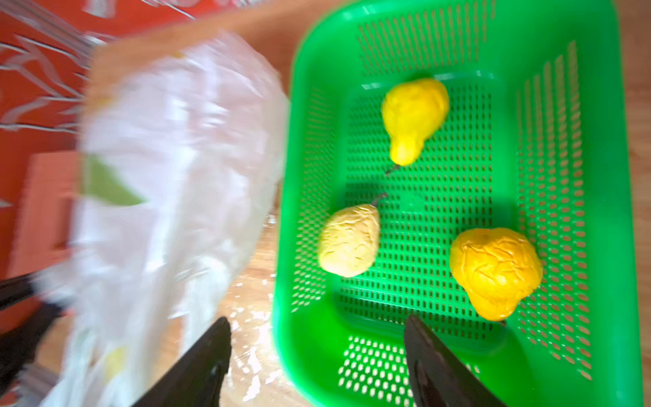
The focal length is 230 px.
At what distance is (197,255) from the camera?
0.178 metres

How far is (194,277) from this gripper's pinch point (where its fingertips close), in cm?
13.1

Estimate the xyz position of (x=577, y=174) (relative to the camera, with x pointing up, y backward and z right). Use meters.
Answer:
(0.017, -0.173, 0.197)

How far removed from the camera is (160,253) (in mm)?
153

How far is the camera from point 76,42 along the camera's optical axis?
577mm

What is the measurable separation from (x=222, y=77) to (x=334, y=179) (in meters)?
0.170

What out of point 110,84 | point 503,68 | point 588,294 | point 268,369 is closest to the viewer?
point 588,294

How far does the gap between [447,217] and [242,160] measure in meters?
0.236

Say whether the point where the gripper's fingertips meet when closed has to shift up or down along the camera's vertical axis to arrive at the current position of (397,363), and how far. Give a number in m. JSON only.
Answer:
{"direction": "down", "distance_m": 0.110}

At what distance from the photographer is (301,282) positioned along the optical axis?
250 millimetres

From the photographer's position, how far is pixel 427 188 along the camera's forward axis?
28.2 cm

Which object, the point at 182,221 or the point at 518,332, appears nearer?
the point at 182,221

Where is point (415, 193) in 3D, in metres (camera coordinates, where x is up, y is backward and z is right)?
(0.006, -0.284, 0.121)

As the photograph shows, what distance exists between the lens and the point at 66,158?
0.459 metres

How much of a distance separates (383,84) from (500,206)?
0.201m

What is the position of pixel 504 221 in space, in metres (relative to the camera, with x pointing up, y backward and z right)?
(-0.023, -0.249, 0.203)

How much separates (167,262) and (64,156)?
0.527 metres

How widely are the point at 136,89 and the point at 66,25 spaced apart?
0.663 metres

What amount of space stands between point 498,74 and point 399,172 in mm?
149

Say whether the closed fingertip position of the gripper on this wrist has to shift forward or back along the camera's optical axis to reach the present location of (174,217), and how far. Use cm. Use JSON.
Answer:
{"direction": "forward", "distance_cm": 6.5}

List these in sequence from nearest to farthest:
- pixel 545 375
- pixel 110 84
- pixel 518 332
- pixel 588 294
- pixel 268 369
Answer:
1. pixel 588 294
2. pixel 545 375
3. pixel 518 332
4. pixel 268 369
5. pixel 110 84

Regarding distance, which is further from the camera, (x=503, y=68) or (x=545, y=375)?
(x=503, y=68)

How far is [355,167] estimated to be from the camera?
31.4cm

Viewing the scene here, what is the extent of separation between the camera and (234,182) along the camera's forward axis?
0.634 feet

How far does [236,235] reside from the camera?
8.01 inches

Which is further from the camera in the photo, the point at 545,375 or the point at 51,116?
the point at 51,116

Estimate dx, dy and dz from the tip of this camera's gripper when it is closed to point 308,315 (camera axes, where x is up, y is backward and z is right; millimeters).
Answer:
(-75, -166, -12)
